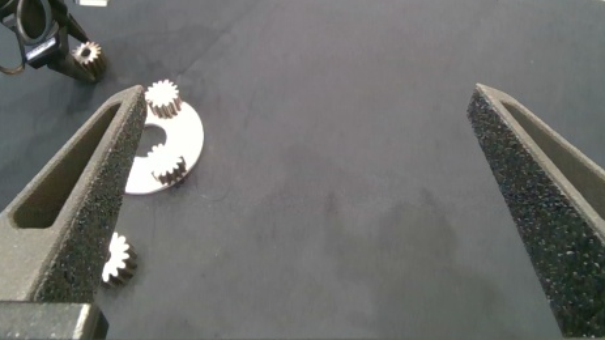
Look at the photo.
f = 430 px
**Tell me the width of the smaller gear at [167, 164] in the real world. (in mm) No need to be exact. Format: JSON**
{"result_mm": 45}

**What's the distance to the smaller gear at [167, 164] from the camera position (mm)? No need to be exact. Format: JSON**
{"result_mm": 471}

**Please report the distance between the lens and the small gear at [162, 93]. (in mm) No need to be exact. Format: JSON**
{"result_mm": 530}

